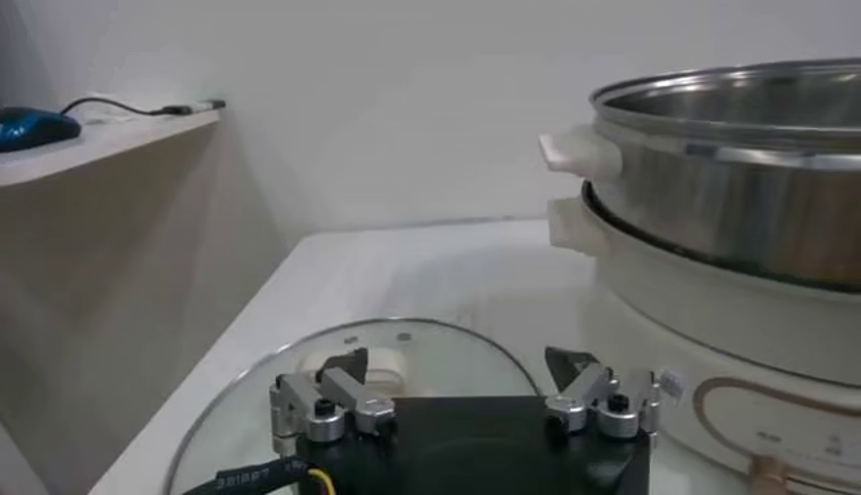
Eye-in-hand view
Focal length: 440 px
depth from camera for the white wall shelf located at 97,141 46.1 cm
